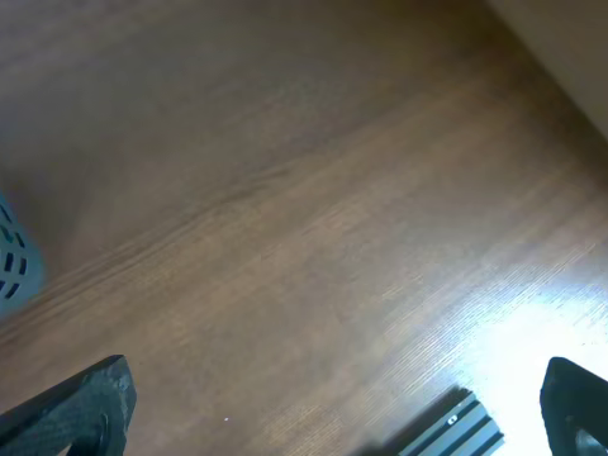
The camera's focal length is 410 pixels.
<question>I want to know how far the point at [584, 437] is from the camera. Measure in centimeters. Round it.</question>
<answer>8 cm</answer>
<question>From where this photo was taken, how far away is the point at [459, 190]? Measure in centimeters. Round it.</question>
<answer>50 cm</answer>
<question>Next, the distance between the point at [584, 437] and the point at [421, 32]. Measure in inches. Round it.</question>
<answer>23 in</answer>
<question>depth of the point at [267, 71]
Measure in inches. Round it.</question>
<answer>21 in</answer>
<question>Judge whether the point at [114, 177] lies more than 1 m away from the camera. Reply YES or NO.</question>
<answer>NO</answer>
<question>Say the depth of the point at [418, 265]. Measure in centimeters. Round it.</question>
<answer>47 cm</answer>
